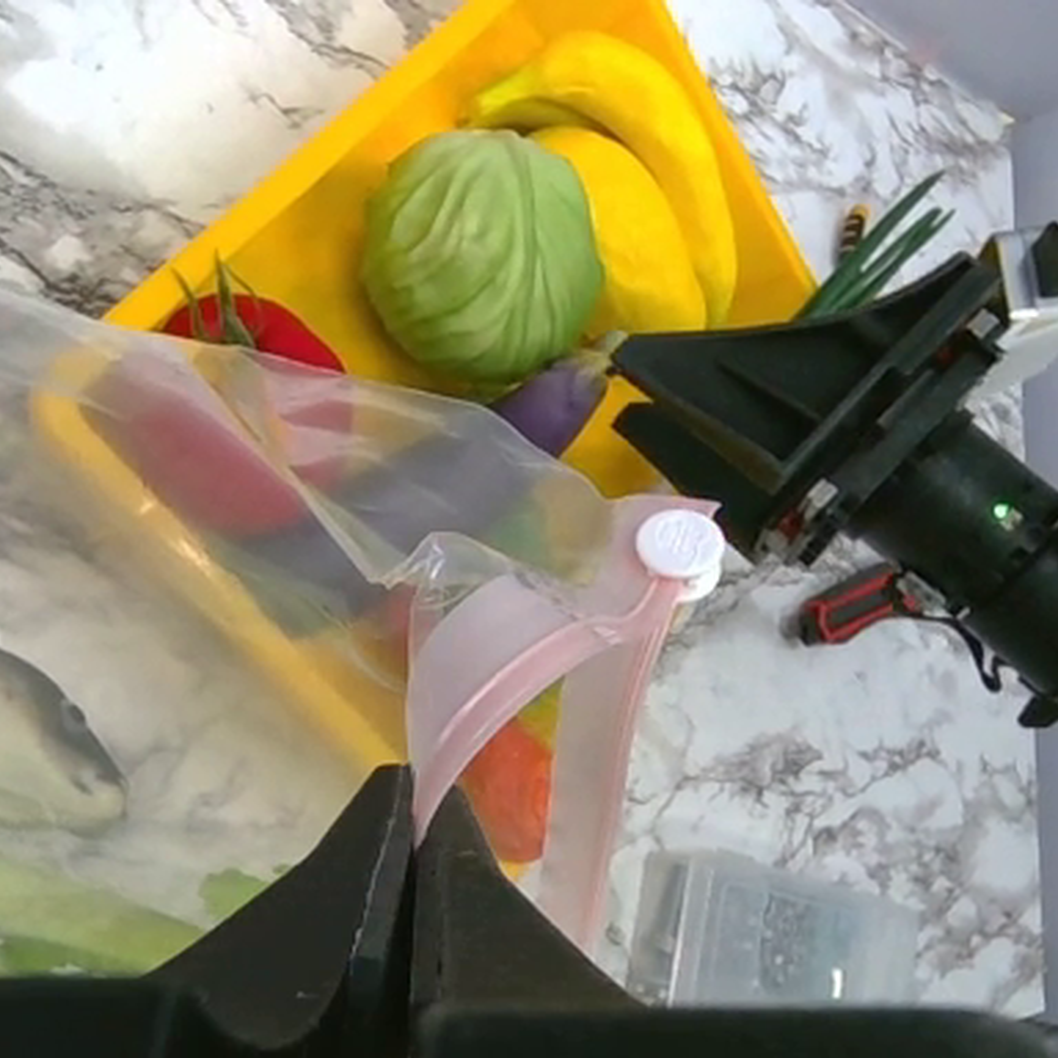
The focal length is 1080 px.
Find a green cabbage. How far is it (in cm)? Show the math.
Pixel: (480, 263)
Endpoints: (425, 367), (536, 146)
Span in the image = √((536 - 425)² + (367 - 146)²) = 247 px
Actual span ≈ 9.3 cm
Distance from the camera = focal length × actual span / span in the image = 1080 × 9.3 / 247 = 40.7 cm
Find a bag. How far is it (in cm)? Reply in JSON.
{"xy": [1, 618], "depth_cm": 36.5}
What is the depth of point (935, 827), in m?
0.74
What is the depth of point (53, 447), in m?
0.35
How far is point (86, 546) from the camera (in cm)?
37.1
